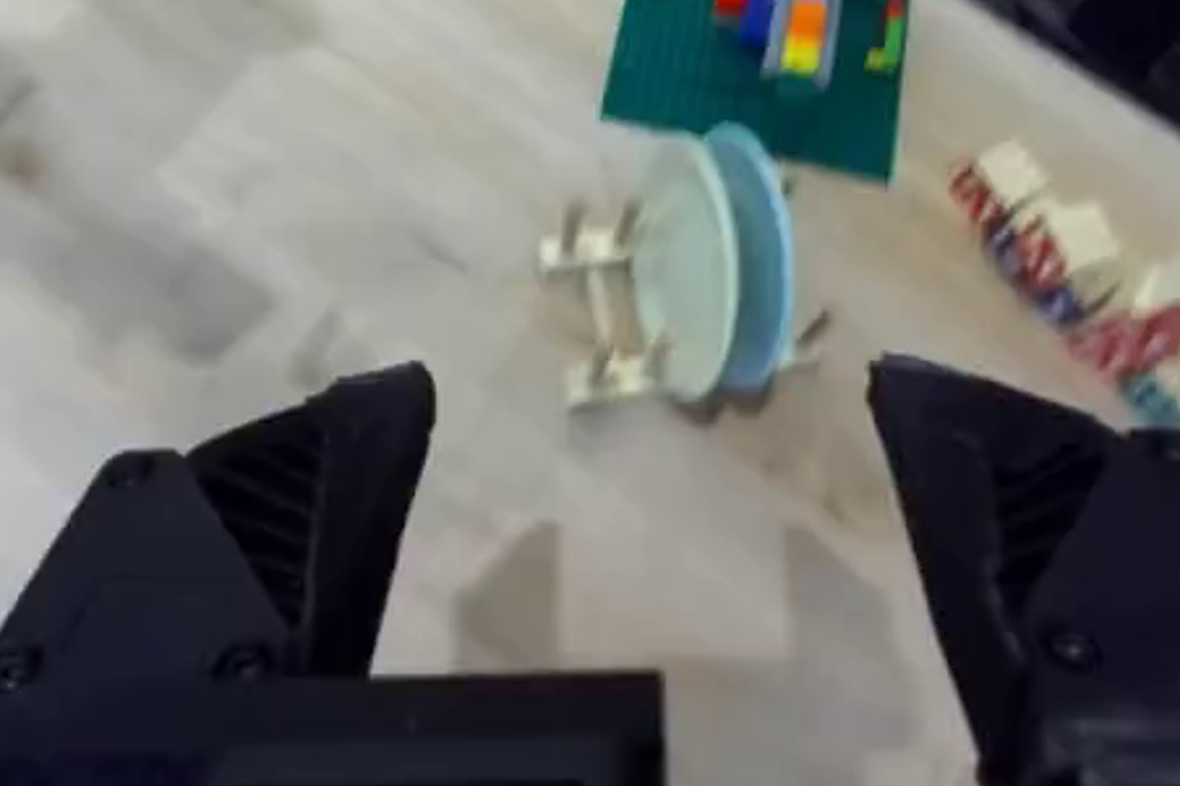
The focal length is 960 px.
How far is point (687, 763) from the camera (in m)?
0.409
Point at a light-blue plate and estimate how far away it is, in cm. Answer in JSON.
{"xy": [734, 147], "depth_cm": 38.9}
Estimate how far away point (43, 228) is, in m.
0.444
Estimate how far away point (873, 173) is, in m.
0.515
